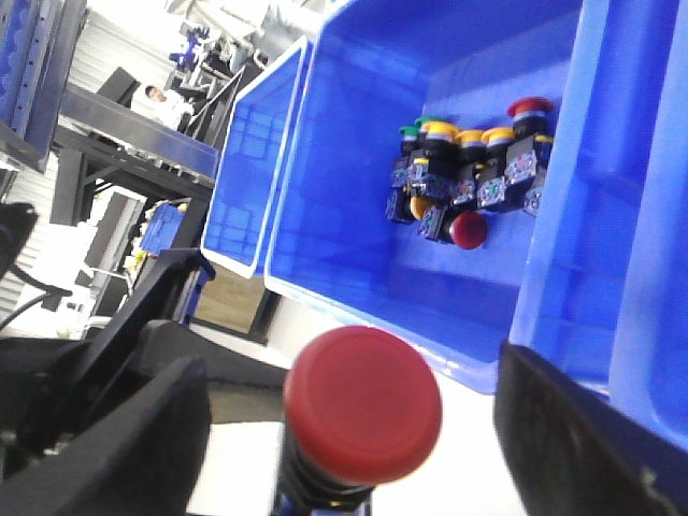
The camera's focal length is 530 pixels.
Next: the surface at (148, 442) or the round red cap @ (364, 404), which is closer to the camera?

The surface at (148, 442)

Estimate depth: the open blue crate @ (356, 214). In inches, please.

~25.8 in

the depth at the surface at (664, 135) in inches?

~8.0 in

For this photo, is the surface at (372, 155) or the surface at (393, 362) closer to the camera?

The surface at (393, 362)

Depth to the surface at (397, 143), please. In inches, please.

~26.5 in

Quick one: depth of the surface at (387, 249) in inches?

~26.6 in

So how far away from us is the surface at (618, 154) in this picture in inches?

~9.8 in

